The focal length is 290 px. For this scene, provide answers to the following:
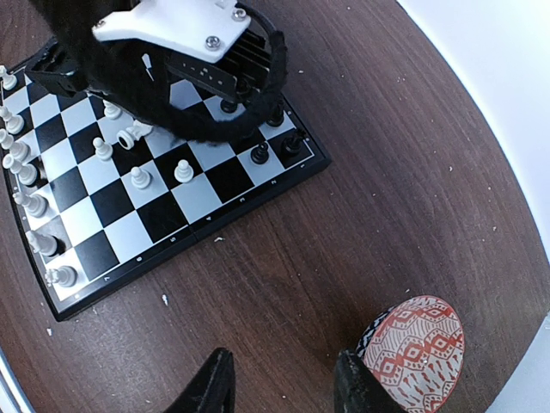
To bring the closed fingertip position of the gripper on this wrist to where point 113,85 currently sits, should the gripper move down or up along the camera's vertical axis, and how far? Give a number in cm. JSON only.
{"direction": "up", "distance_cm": 11.9}

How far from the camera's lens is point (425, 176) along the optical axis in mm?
318

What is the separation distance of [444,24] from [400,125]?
0.265 m

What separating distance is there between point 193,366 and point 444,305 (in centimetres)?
22.2

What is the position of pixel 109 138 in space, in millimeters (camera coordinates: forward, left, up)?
(222, 149, 57)

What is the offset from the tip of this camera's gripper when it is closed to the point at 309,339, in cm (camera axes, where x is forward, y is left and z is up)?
(14.7, -2.5, -6.5)

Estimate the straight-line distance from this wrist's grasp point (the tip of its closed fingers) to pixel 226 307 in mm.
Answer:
149

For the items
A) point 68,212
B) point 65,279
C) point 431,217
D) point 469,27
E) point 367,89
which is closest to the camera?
point 65,279

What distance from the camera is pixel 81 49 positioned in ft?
0.350

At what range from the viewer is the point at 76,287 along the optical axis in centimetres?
18.6

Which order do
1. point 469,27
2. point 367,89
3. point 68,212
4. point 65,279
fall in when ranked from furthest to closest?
1. point 469,27
2. point 367,89
3. point 68,212
4. point 65,279

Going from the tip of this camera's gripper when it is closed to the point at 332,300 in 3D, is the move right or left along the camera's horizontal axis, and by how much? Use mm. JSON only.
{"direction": "right", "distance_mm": 46}

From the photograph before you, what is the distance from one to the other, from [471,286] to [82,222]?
0.420m

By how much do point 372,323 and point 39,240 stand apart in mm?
274

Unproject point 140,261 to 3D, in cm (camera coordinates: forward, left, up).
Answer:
(20.6, 10.8, -4.4)

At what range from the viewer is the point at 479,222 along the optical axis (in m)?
0.327

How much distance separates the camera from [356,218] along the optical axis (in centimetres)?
28.0

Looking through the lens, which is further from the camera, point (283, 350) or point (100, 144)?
point (283, 350)

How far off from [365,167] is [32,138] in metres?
0.338

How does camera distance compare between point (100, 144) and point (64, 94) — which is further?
point (100, 144)

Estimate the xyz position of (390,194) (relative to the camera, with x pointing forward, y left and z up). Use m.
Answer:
(0.298, -0.119, 0.011)

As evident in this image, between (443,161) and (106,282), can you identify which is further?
(443,161)

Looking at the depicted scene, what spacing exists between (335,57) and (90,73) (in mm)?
296

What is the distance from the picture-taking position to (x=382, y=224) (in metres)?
0.286

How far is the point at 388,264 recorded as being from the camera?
0.276 m

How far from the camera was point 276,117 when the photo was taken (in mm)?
257

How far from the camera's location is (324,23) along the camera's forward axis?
344 mm
